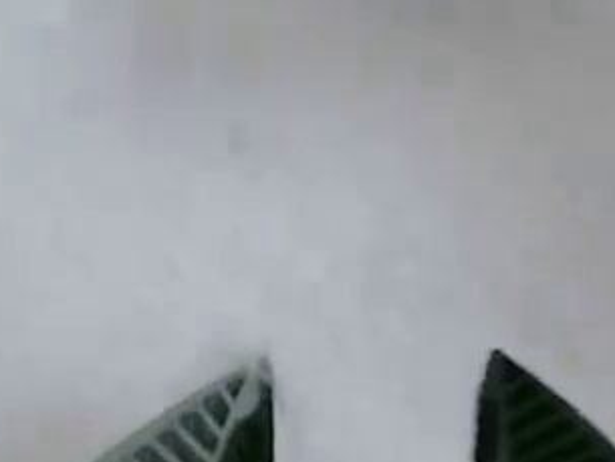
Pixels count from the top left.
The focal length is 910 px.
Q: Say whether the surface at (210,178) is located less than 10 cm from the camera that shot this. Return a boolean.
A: False
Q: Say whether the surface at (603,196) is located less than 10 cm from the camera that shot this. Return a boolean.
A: False
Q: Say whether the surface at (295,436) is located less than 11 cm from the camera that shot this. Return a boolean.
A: False
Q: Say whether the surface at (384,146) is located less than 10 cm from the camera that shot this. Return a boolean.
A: False
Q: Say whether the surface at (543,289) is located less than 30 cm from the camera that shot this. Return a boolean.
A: True
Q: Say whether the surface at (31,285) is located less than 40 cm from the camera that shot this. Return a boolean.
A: True
